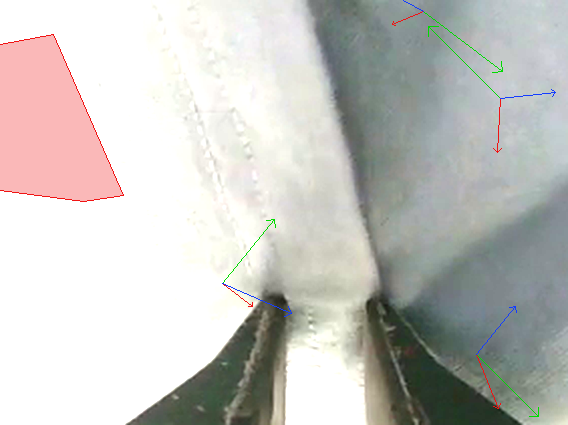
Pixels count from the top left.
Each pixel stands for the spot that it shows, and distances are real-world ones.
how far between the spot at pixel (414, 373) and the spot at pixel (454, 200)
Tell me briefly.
~3.1cm
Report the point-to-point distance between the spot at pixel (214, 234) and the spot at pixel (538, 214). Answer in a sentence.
I get 5.7cm.
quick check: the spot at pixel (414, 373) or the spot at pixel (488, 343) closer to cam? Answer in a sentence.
The nearer one is the spot at pixel (414, 373).
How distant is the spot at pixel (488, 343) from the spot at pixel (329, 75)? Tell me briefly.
Roughly 5.3cm.
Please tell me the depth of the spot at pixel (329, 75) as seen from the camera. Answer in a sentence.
It's about 12.2cm away.
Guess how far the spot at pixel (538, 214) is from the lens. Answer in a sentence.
The spot at pixel (538, 214) sits about 12.4cm away.
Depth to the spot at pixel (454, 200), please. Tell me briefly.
12.5cm from the camera.
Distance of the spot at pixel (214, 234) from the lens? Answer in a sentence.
That's 14.3cm.
